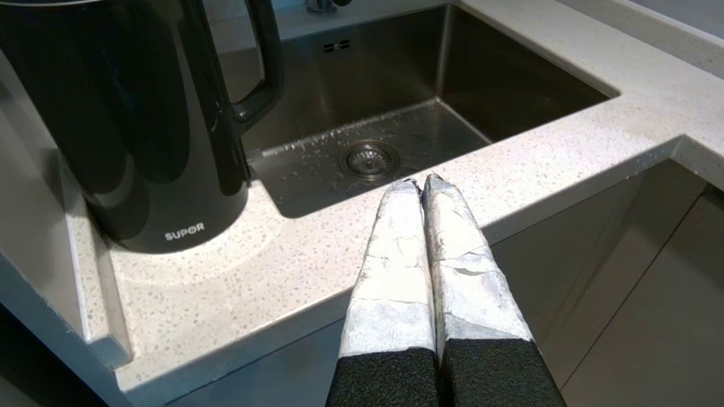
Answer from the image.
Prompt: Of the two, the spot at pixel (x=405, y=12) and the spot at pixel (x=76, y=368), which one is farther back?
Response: the spot at pixel (x=405, y=12)

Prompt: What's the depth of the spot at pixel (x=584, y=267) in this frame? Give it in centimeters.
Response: 77.0 cm

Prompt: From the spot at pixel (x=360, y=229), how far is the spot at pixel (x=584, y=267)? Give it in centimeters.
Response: 51.3 cm

